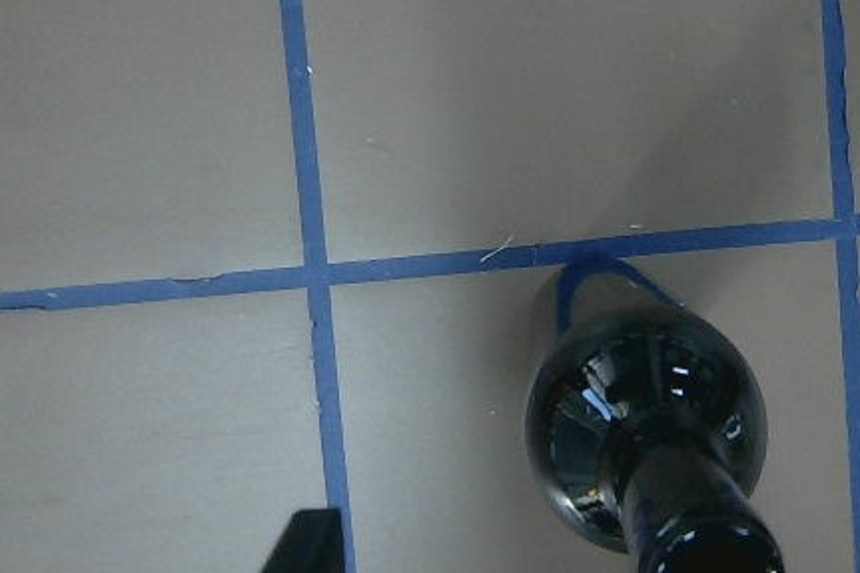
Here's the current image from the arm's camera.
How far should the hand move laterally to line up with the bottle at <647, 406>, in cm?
1.4cm right, more or less.
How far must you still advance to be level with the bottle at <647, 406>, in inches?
Around 3.5in to go.
